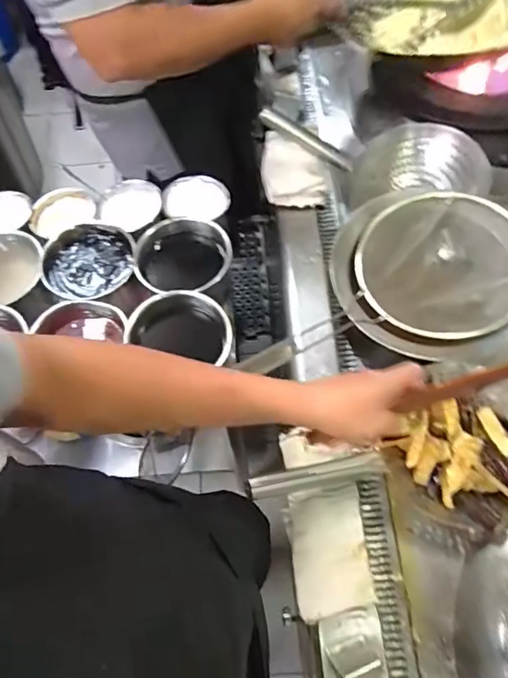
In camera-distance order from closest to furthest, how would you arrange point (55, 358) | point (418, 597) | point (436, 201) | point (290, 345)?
point (55, 358), point (290, 345), point (418, 597), point (436, 201)

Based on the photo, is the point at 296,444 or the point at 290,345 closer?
the point at 290,345

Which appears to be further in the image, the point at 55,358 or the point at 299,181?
the point at 299,181

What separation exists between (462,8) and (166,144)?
59.8 cm

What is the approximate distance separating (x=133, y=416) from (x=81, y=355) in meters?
0.08

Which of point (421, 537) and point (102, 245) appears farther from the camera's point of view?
point (102, 245)

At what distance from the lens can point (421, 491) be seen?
0.77 metres

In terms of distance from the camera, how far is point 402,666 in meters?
0.71

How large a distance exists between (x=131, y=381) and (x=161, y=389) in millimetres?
29

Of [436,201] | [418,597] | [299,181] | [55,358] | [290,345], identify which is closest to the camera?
[55,358]

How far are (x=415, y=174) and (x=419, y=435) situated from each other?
0.52 meters

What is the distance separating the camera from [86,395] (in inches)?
17.37

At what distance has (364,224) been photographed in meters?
0.83

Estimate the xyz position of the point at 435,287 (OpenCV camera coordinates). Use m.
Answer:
(0.266, -0.075, 0.787)

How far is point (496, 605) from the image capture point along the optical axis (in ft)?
2.32

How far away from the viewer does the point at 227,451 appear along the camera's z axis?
1.35 m

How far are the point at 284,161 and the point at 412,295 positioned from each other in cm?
35.0

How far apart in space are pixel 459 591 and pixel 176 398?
0.54 m

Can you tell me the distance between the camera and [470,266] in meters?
0.80

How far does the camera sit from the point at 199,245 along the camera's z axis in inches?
35.61

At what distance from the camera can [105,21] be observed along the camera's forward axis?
0.69 meters

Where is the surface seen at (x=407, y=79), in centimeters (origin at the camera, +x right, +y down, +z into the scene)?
(29.1, -50.0, 102.5)

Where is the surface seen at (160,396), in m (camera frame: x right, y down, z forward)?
(-0.087, 0.054, 0.468)
